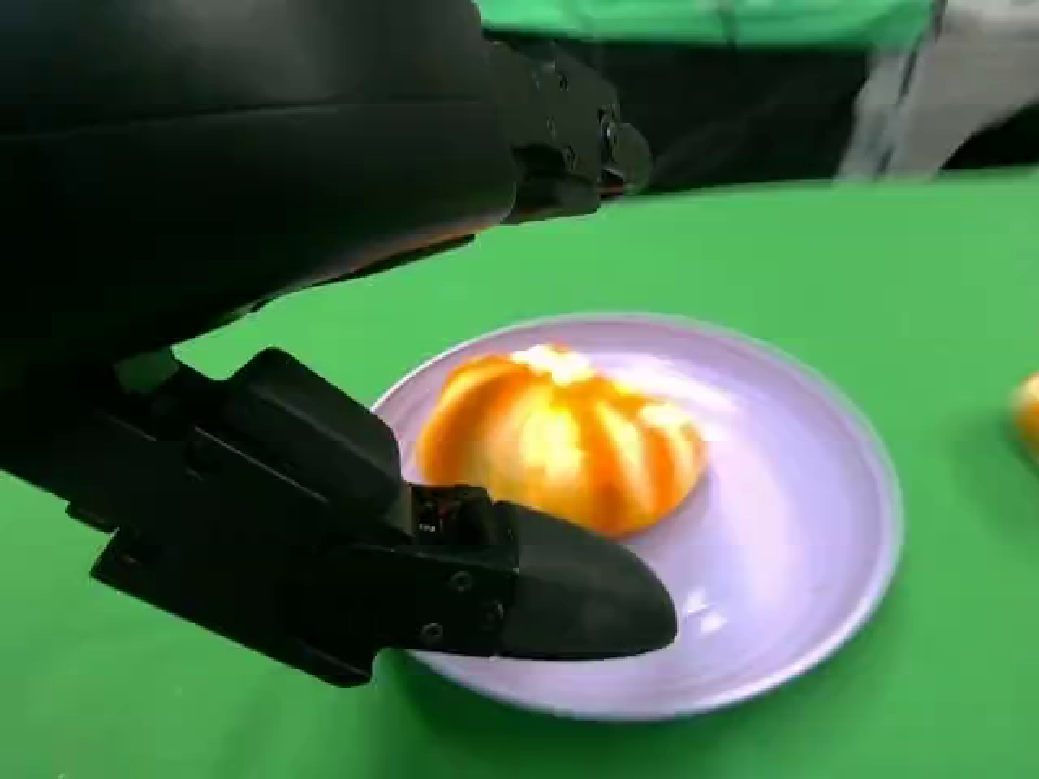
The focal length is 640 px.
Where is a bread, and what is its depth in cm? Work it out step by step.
Location: (560, 435)
Endpoints: (437, 399), (703, 473)
Apparent span = √((703 - 437)² + (473 - 399)²) = 276 px
Physical span ≈ 10.5 cm
Distance from the camera = focal length × physical span / apparent span = 640 × 10.5 / 276 = 24.3 cm
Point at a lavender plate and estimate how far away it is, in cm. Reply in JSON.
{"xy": [796, 554], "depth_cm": 21.7}
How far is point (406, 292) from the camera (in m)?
0.422
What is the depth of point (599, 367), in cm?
31.0
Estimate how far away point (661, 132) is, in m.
0.843
